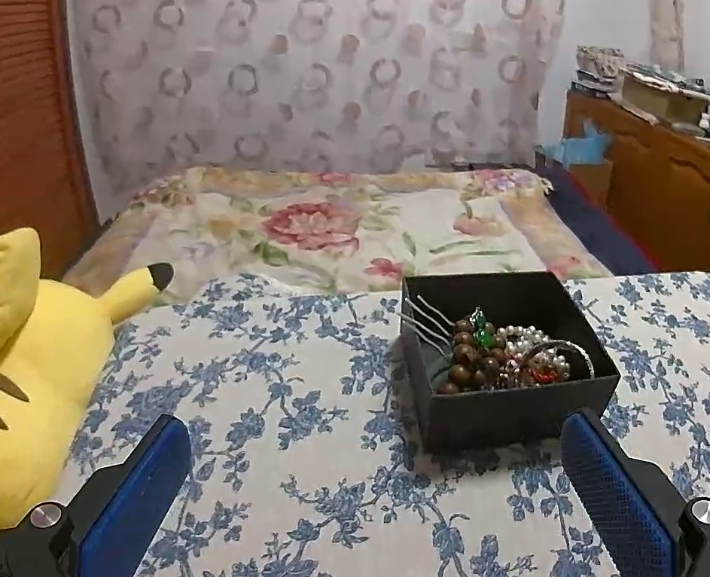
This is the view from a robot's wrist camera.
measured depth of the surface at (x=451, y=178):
1.5 meters
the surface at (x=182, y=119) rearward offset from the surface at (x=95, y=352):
1.4 meters
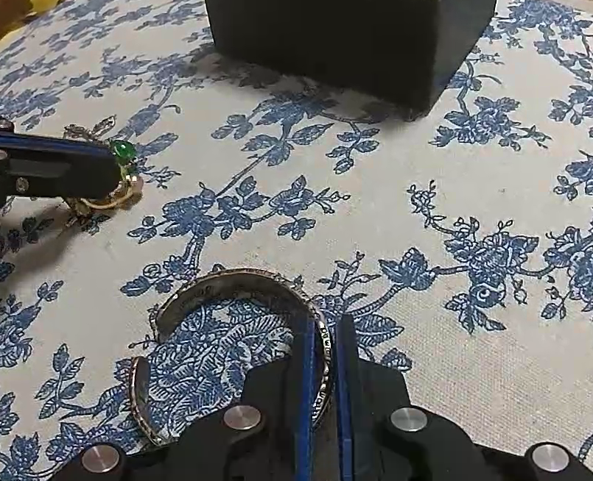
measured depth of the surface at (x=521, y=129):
0.2 meters
